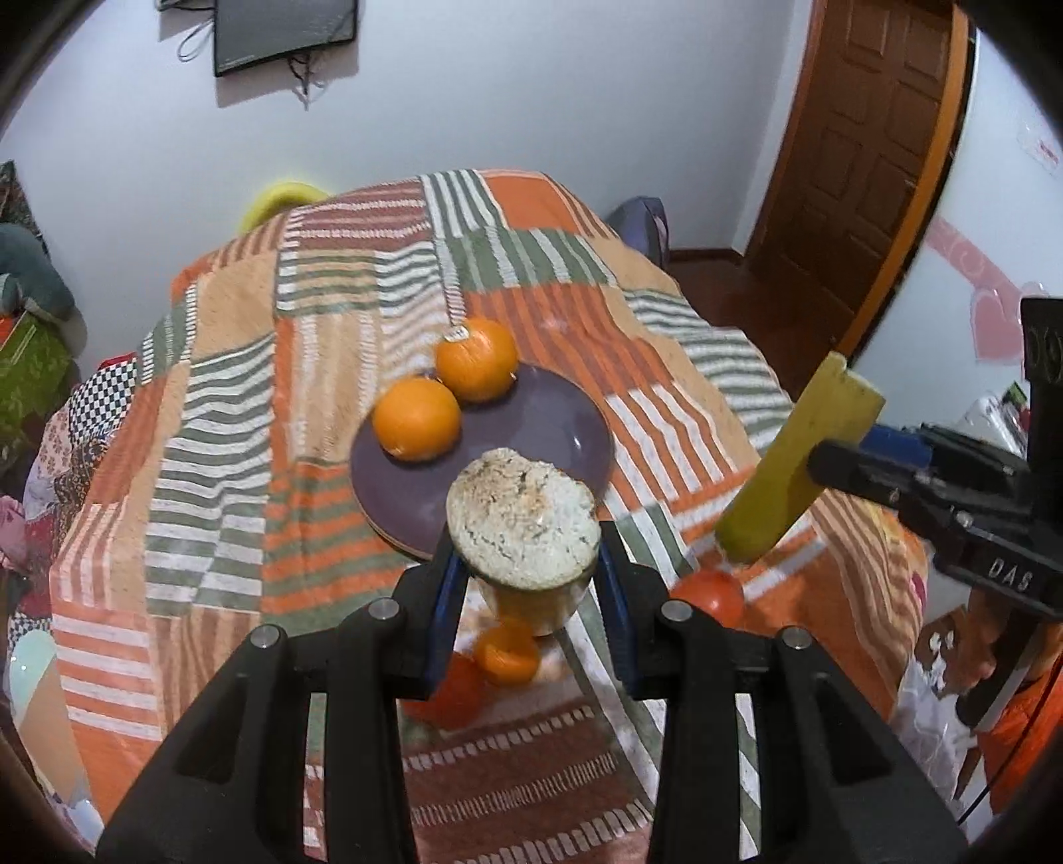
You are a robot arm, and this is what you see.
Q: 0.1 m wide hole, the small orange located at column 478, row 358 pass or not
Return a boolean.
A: true
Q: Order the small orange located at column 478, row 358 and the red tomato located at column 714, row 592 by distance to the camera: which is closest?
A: the red tomato
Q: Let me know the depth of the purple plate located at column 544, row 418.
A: 0.328 m
